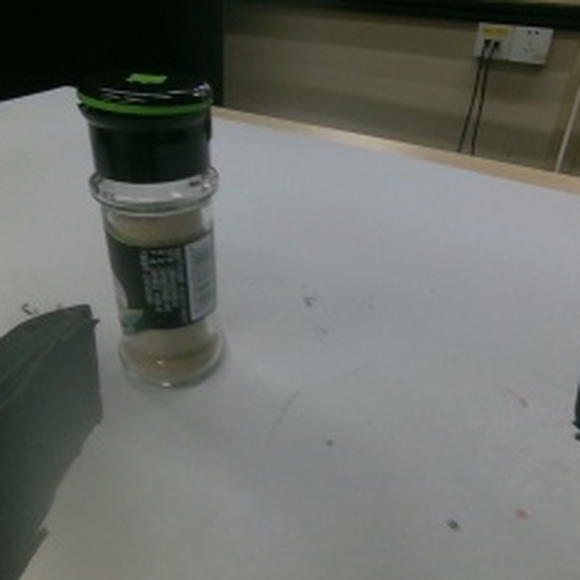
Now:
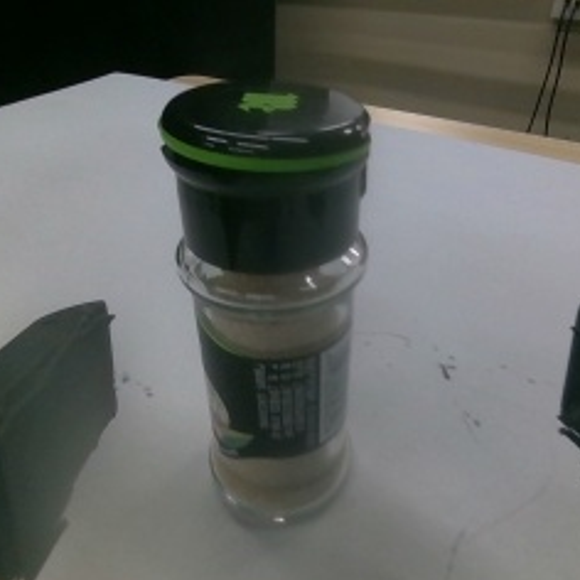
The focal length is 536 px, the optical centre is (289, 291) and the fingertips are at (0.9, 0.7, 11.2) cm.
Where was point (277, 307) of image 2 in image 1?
[154, 207]
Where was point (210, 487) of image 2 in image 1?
[119, 369]
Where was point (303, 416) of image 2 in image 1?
[176, 294]
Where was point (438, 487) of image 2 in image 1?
[287, 367]
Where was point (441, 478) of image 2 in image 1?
[290, 362]
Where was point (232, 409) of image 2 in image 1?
[128, 291]
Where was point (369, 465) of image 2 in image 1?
[240, 356]
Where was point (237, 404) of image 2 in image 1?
[131, 286]
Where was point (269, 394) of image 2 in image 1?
[151, 275]
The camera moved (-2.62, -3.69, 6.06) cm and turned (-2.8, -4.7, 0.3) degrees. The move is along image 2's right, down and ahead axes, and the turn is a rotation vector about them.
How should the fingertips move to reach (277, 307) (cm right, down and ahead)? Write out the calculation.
In image 1: (154, 207)
Lens distortion: small
With the camera's turn undone = (154, 207) rotated by (2.8, 4.7, -0.3) degrees = (198, 182)
Shift in y = 182 - 307 = -125 px
Pixels from centre = 182 - 291 = -109 px
Depth = (focal length * move down - pixels from centre * move ahead) / shift = (536 * (-3.69) - (-109) * 6.06) / (-125) = (-1977.84 - (-660.54)) / (-125) = -1317.3 / (-125) = 10.5 cm
Right of the camera = (x - centre x) * depth / focal length = (277 - 289) * 10.5 / 536 = -0.2 cm
Down from the camera = (y - centre y) * depth / focal length = (307 - 291) * 10.5 / 536 = 0.3 cm
Offset = (right, down, depth) - fingertips = (-0.2, 0.3, 10.5) - (0.9, 0.7, 11.2) = (-1.1, -0.4, -0.7) cm
Is that point where the fingertips would close? yes
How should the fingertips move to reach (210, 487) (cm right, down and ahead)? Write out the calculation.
In image 1: (119, 369)
Lens distortion: small
With the camera's turn undone = (119, 369) rotated by (2.8, 4.7, -0.3) degrees = (167, 342)
Shift in y = 342 - 487 = -145 px
Pixels from centre = 342 - 291 = 51 px
Depth = (focal length * move down - pixels from centre * move ahead) / shift = (536 * (-3.69) - 51 * 6.06) / (-145) = (-1977.84 - 309.06) / (-145) = -2286.9 / (-145) = 15.8 cm
Right of the camera = (x - centre x) * depth / focal length = (210 - 289) * 15.8 / 536 = -2.3 cm
Down from the camera = (y - centre y) * depth / focal length = (487 - 291) * 15.8 / 536 = 5.8 cm
Offset = (right, down, depth) - fingertips = (-2.3, 5.8, 15.8) - (0.9, 0.7, 11.2) = (-3.2, 5.1, 4.6) cm
Is that point where the fingertips would close? no
